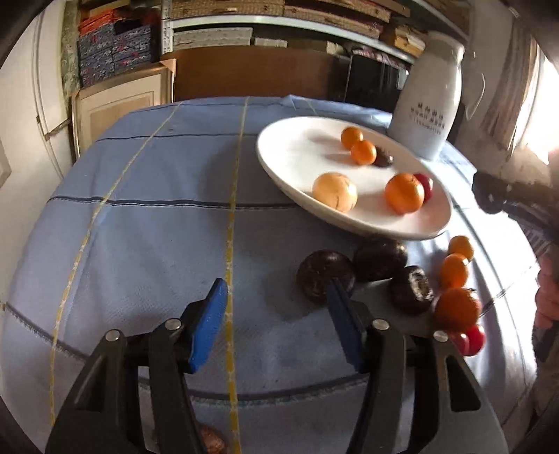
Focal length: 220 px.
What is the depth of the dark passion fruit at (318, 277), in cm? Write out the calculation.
Real size ≈ 4.1 cm
Edges: (300, 291), (346, 256)
Apparent size = √((346 − 300)² + (291 − 256)²) = 58 px
Depth = focal length × real size ÷ apparent size = 220 × 4.1 ÷ 58 = 15.6 cm
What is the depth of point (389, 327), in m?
0.071
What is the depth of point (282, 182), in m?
0.175
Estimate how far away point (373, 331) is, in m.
0.071
